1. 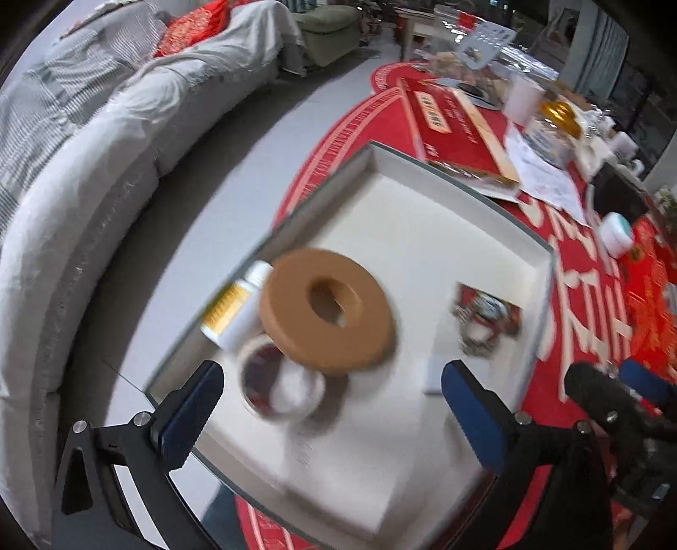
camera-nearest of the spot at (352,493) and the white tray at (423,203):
the spot at (352,493)
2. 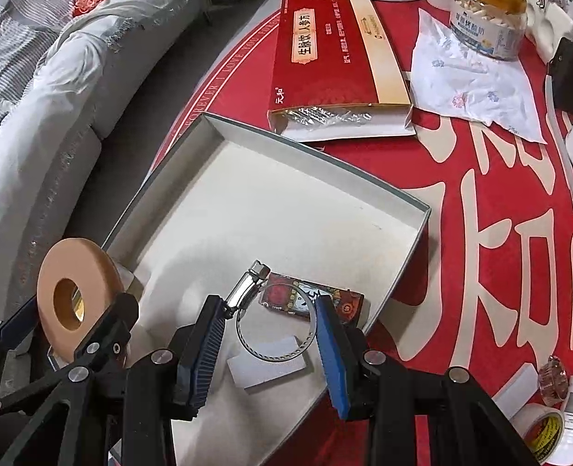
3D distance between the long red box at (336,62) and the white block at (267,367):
27.0 centimetres
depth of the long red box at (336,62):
23.8 centimetres
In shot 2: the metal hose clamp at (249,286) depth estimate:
12.6 centimetres
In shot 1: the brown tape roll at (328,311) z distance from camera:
16.8 centimetres
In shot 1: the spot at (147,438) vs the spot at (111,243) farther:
the spot at (111,243)
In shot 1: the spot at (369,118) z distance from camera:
30.2 centimetres
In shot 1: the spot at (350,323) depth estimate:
15.5 centimetres
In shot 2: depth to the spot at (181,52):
109.6 centimetres
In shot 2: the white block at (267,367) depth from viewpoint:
17.9 centimetres
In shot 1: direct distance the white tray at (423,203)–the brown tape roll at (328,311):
14.6 centimetres
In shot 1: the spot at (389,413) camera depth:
15.6 centimetres
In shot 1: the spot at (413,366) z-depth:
16.9 centimetres
